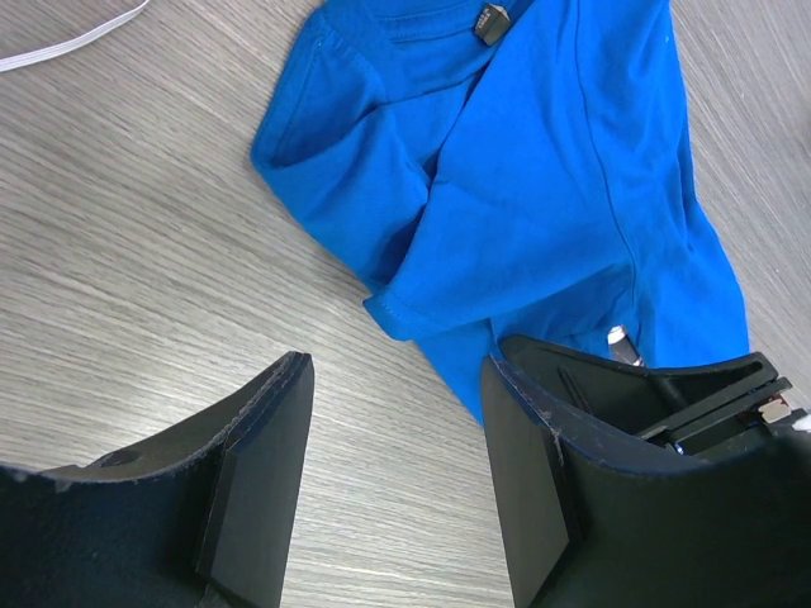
Is the blue cloth at (502, 189) sitting left or right of the fingertips? Return JSON. Answer: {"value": "right"}
Give me the range from the camera to the blue cloth at (502, 189). (Unit: cm) Return JSON. Answer: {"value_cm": 26}
